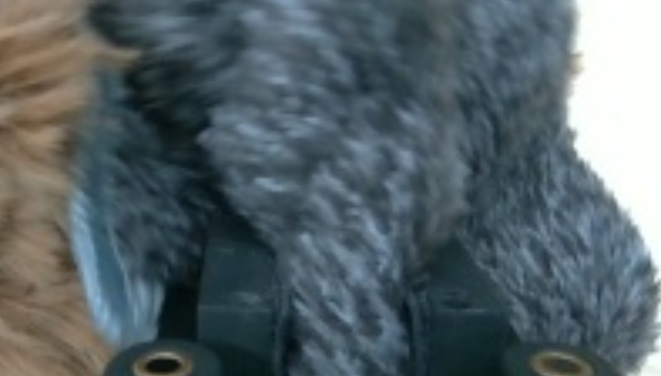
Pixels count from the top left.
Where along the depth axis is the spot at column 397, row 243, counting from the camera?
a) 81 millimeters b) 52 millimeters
a
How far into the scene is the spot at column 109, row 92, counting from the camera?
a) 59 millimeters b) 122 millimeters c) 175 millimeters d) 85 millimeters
d
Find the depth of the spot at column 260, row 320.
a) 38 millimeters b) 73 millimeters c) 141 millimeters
b
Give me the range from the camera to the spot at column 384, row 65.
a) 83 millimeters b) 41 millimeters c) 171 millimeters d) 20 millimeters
a
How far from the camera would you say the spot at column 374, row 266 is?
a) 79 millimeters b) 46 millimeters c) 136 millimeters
a
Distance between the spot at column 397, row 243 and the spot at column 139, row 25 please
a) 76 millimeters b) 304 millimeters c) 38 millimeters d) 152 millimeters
c
